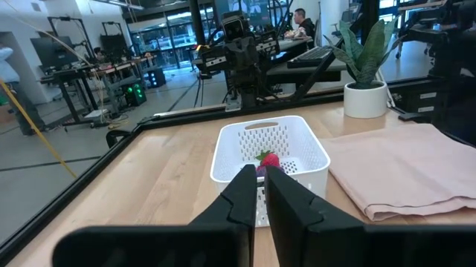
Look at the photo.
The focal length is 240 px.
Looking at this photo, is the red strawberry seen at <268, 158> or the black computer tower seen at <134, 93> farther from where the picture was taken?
The black computer tower
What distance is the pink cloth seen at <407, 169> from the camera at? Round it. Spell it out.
Fourteen inches
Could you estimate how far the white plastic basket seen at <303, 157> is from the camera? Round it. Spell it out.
Sixteen inches
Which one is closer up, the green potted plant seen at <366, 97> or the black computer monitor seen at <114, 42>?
The green potted plant
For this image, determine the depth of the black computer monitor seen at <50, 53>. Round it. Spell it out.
One hundred thirty-three inches
